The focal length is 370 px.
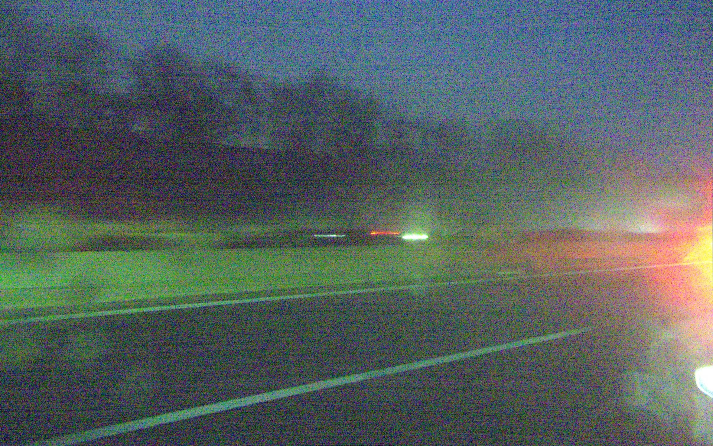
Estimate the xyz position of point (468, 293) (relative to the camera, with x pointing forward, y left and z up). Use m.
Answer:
(7.76, -2.31, -1.37)

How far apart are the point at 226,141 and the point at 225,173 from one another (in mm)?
11691

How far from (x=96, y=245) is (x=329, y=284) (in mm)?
4880

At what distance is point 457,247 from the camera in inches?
453

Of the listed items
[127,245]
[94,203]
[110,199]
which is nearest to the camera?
[127,245]

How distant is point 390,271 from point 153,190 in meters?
30.4

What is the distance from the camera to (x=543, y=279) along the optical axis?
1002 centimetres

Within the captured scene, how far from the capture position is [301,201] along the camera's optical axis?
142 feet

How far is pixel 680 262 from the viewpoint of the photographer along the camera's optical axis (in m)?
15.8

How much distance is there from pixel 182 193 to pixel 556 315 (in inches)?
1338

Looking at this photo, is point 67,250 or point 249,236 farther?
point 249,236

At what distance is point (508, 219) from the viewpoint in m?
53.4

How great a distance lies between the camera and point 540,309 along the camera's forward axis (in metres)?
6.64

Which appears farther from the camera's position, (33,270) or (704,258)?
(704,258)

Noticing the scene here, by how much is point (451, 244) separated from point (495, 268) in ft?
6.33

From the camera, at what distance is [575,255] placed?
14431 mm

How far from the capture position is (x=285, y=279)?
8.57 meters

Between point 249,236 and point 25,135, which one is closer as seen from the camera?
point 249,236

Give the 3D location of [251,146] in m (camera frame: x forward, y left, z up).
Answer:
(48.08, 14.13, 10.01)

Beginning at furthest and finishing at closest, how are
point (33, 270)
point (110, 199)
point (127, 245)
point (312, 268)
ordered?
point (110, 199), point (312, 268), point (127, 245), point (33, 270)

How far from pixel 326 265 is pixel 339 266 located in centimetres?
37

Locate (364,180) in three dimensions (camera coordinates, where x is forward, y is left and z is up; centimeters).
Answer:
(4207, -66, 494)

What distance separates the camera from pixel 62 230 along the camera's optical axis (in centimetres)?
718
